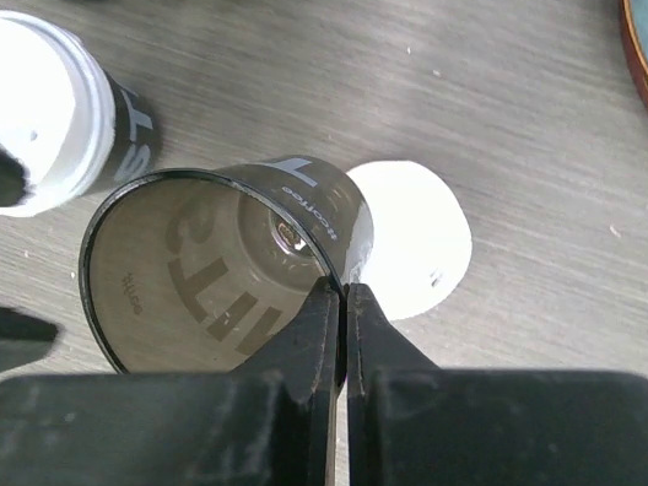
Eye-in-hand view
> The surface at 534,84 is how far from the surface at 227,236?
approx. 20 cm
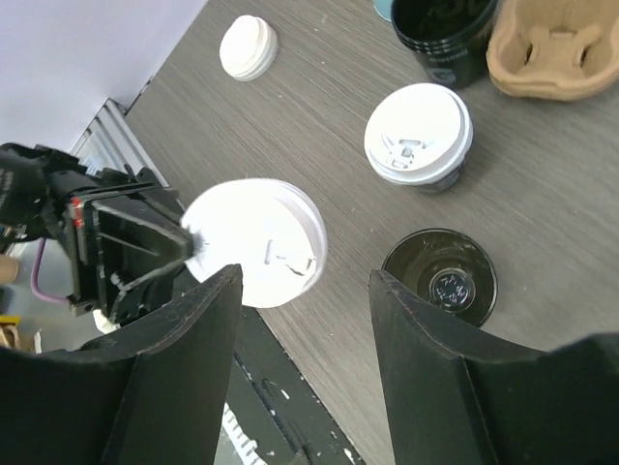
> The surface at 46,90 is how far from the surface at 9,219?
approx. 50 cm
